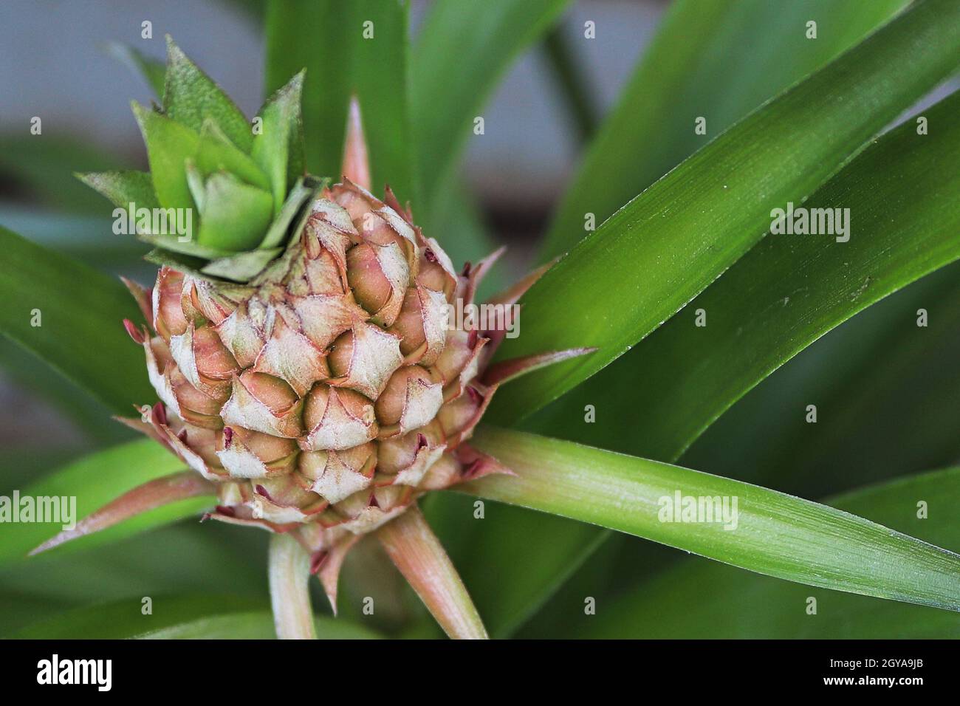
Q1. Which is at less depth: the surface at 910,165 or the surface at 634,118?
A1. the surface at 910,165

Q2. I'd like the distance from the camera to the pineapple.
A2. about 9.9 inches

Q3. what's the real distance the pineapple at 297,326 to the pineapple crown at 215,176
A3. about 1.4 inches

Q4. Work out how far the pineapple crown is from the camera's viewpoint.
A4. about 9.4 inches

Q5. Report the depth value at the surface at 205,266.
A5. about 9.7 inches

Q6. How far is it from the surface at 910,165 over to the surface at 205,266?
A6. about 6.1 inches

